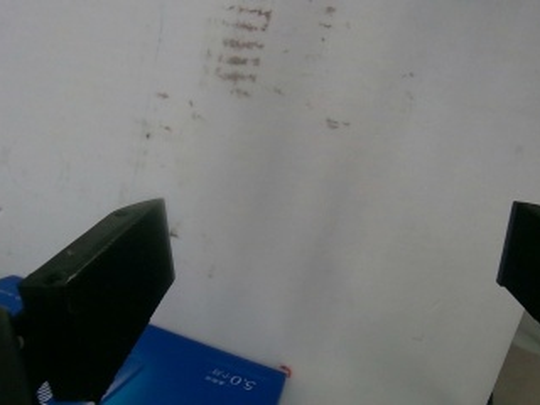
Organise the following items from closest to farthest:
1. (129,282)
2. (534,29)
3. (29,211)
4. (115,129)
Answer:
(129,282), (534,29), (115,129), (29,211)

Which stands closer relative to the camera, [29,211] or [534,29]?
[534,29]

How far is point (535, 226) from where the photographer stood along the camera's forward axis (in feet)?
0.249

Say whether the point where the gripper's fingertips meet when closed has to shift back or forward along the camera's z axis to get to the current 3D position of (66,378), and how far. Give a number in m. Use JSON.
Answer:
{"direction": "back", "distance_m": 0.044}

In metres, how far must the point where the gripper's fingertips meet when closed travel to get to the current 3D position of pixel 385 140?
0.152

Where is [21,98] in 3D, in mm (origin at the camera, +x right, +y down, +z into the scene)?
(-193, -81, 300)

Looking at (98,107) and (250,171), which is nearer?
(250,171)

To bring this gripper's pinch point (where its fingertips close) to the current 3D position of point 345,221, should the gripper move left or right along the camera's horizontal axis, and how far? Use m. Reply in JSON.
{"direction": "right", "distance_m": 0.035}

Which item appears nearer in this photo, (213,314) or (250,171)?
(250,171)

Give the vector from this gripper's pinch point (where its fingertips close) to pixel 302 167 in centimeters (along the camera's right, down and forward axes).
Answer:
(0.5, -3.2, 14.5)

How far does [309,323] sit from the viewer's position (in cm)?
27.0

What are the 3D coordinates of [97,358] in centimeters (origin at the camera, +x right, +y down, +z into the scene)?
(-3.2, 2.9, 7.1)

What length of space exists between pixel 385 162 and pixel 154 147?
168mm

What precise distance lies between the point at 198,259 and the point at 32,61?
0.647 ft

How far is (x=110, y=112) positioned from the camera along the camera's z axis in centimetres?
28.4

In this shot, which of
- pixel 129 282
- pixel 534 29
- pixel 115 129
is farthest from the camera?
pixel 115 129

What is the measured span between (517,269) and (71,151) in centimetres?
30.5

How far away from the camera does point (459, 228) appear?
23.9 centimetres

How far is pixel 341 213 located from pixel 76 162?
208 mm

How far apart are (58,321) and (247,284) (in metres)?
0.217

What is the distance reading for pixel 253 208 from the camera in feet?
0.881

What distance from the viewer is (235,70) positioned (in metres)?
0.259

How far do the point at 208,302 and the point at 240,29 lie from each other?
0.201 m

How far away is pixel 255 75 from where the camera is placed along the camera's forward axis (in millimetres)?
256

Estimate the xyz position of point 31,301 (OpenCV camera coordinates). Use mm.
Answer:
(-39, 16, 64)

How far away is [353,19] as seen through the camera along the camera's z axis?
0.238m

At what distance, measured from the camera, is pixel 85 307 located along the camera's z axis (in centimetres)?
6.8
